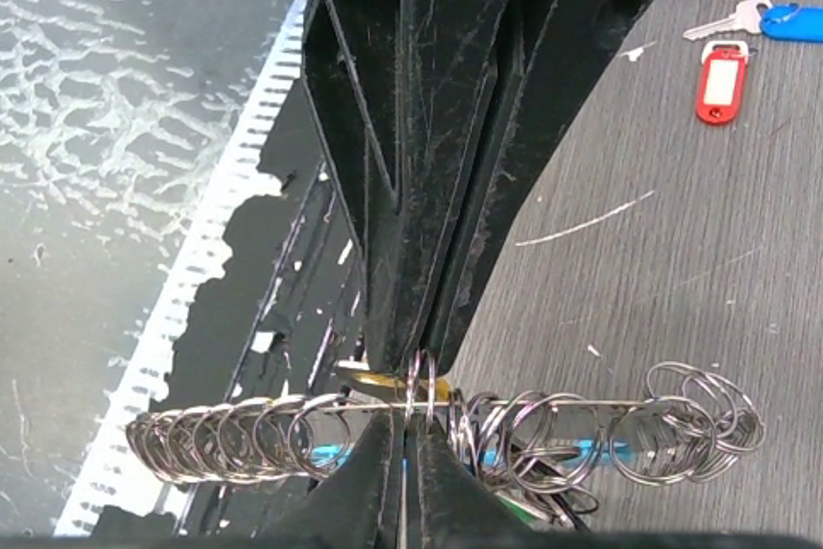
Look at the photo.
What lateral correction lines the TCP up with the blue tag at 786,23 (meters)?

right: 0.215 m

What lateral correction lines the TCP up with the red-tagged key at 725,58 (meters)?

right: 0.178 m

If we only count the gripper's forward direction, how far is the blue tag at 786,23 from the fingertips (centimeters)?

30.5 cm

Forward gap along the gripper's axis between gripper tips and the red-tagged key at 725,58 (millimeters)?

285 mm

